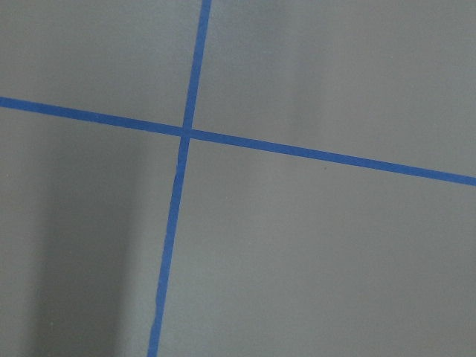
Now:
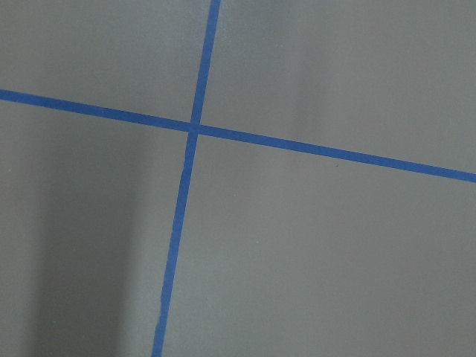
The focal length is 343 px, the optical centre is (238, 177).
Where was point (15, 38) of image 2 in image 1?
[12, 48]
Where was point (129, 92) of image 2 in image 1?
[122, 98]
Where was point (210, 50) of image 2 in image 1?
[201, 57]
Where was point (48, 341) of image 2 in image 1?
[45, 343]
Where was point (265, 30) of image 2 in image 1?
[254, 36]
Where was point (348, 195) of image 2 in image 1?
[338, 196]
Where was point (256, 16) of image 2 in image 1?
[246, 24]
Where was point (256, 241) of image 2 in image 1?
[249, 242]
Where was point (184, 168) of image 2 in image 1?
[176, 171]
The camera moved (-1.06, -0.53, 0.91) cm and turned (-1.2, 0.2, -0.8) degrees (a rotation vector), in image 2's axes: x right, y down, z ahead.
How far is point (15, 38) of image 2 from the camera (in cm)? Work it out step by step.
Match in image 1: (12, 48)
Lens distortion: small
With the camera's turn undone = (12, 48) rotated by (1.2, -0.2, 0.8) degrees = (10, 36)
Parallax in x = 10 - 15 = -5 px, too small to triangulate
Depth ≈ 33.9 cm
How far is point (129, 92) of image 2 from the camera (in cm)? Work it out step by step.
Match in image 1: (122, 98)
Lens distortion: small
With the camera's turn undone = (122, 98) rotated by (1.2, -0.2, 0.8) degrees = (121, 89)
Parallax in x = 121 - 129 = -8 px, too small to triangulate
Depth ≈ 35.5 cm
